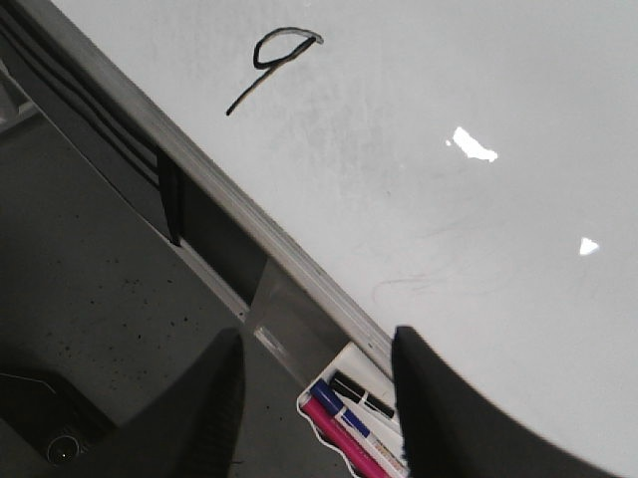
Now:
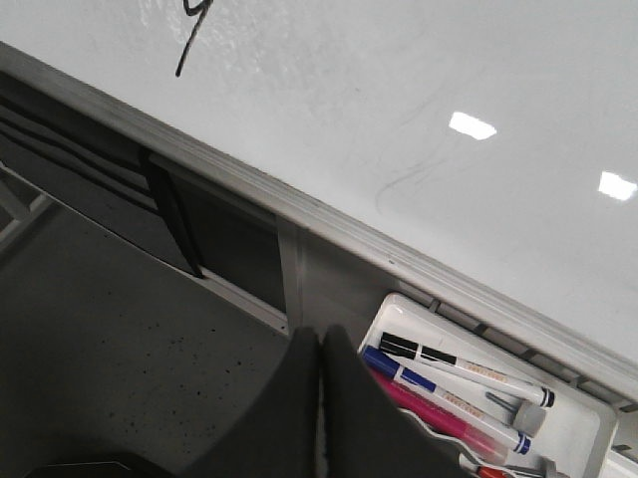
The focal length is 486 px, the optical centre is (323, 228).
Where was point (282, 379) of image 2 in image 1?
on the gripper
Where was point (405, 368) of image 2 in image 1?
[347, 410]
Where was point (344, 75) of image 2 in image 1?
[380, 176]
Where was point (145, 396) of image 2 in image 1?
[86, 326]
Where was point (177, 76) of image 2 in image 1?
[227, 114]
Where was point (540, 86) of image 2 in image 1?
[544, 254]
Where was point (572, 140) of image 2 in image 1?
[555, 307]
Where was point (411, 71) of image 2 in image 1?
[440, 197]
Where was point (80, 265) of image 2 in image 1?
[53, 178]
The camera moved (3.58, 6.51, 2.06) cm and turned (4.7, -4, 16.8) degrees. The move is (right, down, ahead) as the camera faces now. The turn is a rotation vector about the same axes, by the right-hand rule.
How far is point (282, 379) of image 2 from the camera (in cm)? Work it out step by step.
In image 1: it moves with the camera, so can't triangulate
Estimated depth ≈ 8.7 cm
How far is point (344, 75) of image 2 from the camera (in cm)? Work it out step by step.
In image 1: (380, 176)
Lens distortion: small
With the camera's turn undone = (380, 176) rotated by (-4.7, 4, -16.8) degrees = (402, 196)
Parallax in y = 196 - 75 = 121 px
Pixels from centre = 196 - 228 = -32 px
Depth = (focal length * move down - pixels from centre * move ahead) / parallax = (486 * 6.51 - (-32) * 2.06) / 121 = (3163.86 - (-65.92)) / 121 = 3229.78 / 121 = 26.7 cm
